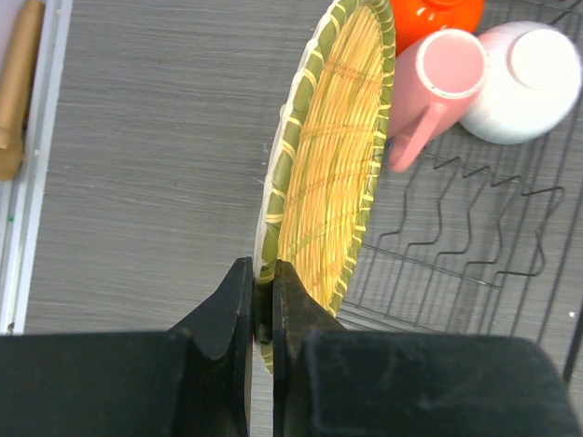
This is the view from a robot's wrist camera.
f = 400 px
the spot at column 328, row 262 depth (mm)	208
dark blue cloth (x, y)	Not in view
